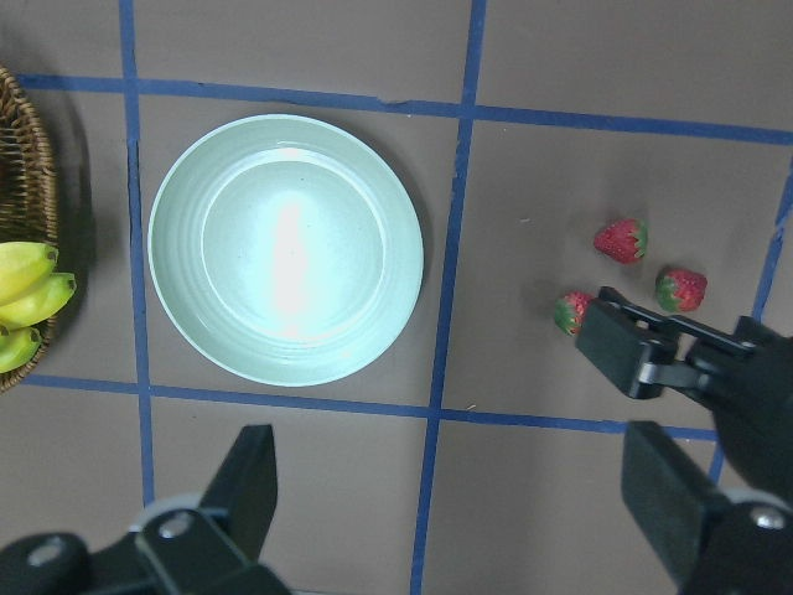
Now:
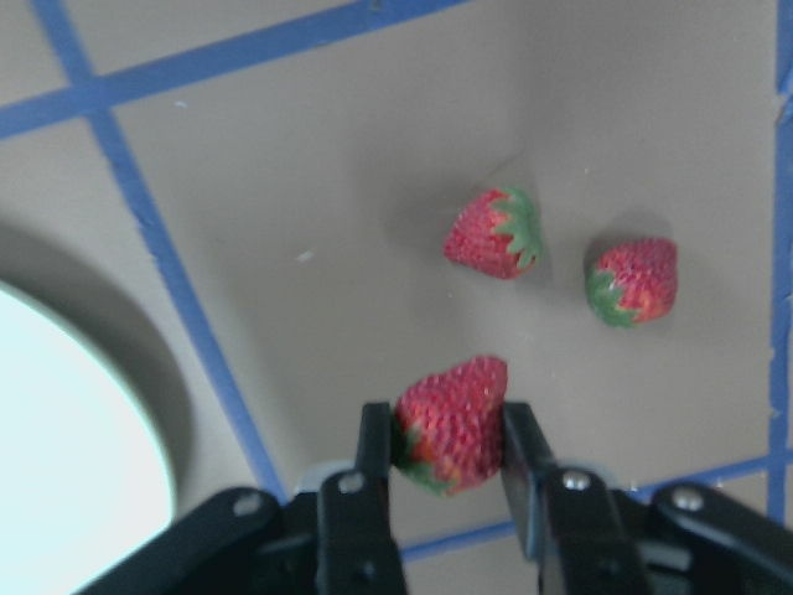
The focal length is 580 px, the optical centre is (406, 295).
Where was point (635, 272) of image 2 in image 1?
[686, 280]
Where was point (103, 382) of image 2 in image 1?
[407, 245]
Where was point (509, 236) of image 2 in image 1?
[637, 239]
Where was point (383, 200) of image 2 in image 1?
[574, 206]
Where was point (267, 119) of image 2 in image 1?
[538, 149]
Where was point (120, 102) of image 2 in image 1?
[479, 119]
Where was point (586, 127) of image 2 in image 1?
[682, 206]
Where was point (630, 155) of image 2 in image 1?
[698, 227]
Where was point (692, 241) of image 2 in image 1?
[715, 283]
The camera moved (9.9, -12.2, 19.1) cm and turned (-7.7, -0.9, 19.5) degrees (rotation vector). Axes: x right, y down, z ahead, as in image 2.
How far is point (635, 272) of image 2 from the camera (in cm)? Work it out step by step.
In image 1: (686, 280)
Lens distortion: small
Without the rotation = (686, 280) rotated by (7.7, 0.9, -19.5) degrees = (669, 105)
Shift in y = 105 - 272 = -167 px
Pixels from centre = 105 - 295 = -190 px
Depth = (focal length * move down - pixels from centre * move ahead) / shift = (580 * (-12.2) - (-190) * 19.1) / (-167) = (-7076 - (-3629)) / (-167) = -3447 / (-167) = 20.6 cm
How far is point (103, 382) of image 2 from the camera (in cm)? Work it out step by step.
In image 1: (407, 245)
Lens distortion: small
Without the rotation = (407, 245) rotated by (7.7, 0.9, -19.5) degrees = (386, 168)
Shift in x = 386 - 103 = 283 px
Pixels from centre = 386 - 406 = -20 px
Depth = (focal length * move right - pixels from centre * move ahead) / shift = (580 * 9.9 - (-20) * 19.1) / 283 = (5742 - (-382)) / 283 = 6124 / 283 = 21.6 cm
